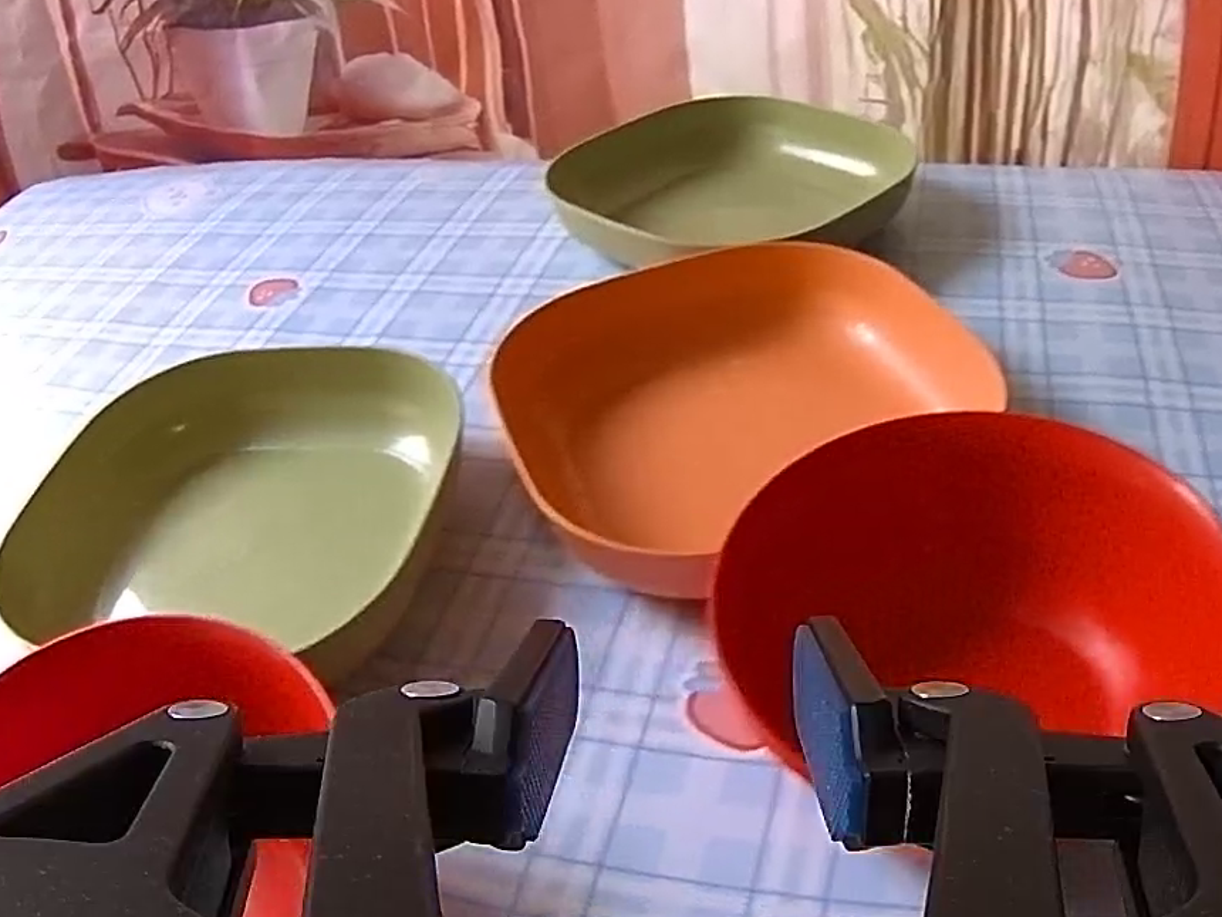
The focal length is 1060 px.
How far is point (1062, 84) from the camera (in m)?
0.564
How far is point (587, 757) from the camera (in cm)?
25.7
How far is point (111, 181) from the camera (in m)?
0.640
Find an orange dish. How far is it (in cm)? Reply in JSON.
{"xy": [651, 395], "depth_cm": 37.5}
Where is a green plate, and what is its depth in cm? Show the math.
Location: (706, 171)
Edges: (548, 194), (917, 158)
Apparent size = √((917 − 548)² + (194 − 158)²) = 371 px
Physical size ≈ 16.8 cm
Distance = focal length × physical size / apparent size = 1060 × 16.8 / 371 = 48.0 cm
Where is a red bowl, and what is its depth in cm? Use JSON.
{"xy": [1022, 556], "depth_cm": 26.2}
